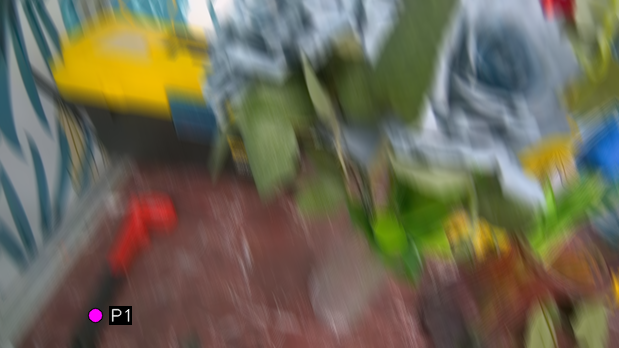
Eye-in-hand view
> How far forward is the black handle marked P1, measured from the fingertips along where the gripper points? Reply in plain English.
About 14.9 centimetres.
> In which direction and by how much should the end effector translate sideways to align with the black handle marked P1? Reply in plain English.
Looks like 27.5 centimetres to the left.
